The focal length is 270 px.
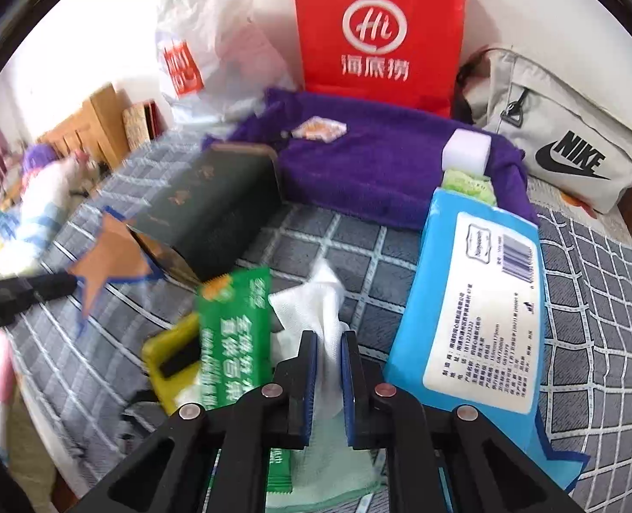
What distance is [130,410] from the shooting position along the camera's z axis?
140 mm

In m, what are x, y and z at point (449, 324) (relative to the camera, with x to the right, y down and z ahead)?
(0.064, 0.032, 0.113)

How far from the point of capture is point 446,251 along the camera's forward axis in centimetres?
13.8

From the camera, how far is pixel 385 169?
0.27m

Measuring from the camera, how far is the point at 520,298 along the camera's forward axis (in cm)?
11.4

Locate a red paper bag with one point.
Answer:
[379,43]

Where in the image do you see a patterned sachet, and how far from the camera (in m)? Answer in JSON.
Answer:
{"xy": [319, 129], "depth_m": 0.334}

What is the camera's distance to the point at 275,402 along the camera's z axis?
0.07 m

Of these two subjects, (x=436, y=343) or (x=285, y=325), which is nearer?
(x=436, y=343)

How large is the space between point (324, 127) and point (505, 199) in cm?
24.6

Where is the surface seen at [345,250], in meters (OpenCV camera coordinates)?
(0.024, -0.005, 0.215)

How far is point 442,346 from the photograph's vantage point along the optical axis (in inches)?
4.20

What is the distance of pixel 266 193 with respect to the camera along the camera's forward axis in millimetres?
220

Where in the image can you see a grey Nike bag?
[569,150]

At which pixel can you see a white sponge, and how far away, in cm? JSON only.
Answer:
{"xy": [467, 150], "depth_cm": 24.5}

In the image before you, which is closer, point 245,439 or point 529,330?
point 245,439

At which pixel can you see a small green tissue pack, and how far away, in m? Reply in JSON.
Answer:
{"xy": [470, 183], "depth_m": 0.208}

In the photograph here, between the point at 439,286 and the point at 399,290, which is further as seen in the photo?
the point at 399,290

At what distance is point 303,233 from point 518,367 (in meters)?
0.19

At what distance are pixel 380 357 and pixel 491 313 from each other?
78 mm

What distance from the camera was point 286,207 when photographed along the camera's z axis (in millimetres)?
250

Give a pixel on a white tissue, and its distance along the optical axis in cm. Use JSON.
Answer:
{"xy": [319, 301], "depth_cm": 12.6}

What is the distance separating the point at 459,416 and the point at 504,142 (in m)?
0.35
